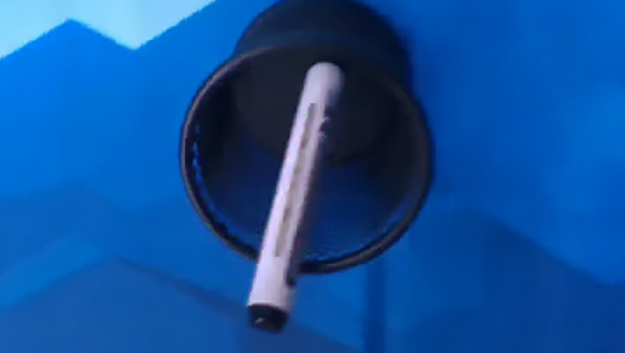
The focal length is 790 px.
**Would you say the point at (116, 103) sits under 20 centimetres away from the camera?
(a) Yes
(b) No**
(b) No

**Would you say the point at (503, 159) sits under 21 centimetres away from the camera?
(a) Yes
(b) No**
(b) No

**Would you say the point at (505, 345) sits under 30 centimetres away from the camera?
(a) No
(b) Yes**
(a) No

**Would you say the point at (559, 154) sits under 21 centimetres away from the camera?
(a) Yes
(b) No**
(b) No

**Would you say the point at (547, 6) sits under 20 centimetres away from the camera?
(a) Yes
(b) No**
(b) No

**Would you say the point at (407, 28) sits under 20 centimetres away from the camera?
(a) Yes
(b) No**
(b) No

